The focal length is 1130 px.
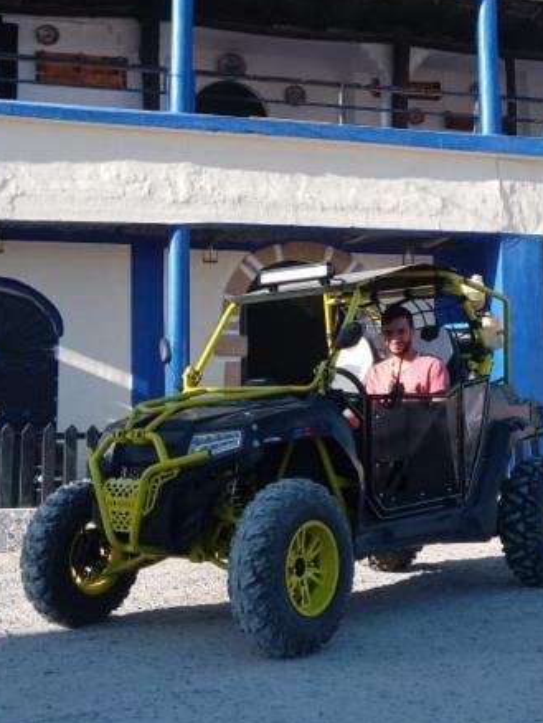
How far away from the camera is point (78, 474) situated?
10.6 metres

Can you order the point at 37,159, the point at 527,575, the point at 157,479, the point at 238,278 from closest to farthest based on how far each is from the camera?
the point at 157,479
the point at 527,575
the point at 37,159
the point at 238,278

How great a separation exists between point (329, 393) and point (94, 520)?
4.91 ft

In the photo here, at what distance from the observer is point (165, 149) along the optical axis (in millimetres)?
12630

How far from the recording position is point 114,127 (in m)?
12.5

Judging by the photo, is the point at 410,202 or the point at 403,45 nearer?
the point at 410,202

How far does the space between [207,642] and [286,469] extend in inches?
39.0

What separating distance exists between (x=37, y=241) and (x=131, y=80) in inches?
106

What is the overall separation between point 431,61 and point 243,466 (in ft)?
38.8

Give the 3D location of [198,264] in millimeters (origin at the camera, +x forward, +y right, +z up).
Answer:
(14643, -929, 1247)

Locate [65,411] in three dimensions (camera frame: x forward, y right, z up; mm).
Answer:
(13955, -2479, -598)

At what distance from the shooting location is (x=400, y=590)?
7.64 m

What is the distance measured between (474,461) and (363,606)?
1137 mm

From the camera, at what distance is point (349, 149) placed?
43.0 ft

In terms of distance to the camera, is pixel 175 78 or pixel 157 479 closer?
pixel 157 479

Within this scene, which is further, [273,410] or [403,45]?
[403,45]

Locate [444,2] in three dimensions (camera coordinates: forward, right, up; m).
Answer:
(14.71, 2.30, 4.77)

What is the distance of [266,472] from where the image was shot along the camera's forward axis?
625 cm

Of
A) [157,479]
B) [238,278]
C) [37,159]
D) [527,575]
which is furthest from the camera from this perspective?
[238,278]

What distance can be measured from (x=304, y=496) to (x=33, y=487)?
5.43 m

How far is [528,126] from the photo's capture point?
1686cm

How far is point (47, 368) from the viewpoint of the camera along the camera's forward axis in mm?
14069

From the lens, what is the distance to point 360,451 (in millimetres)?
6436
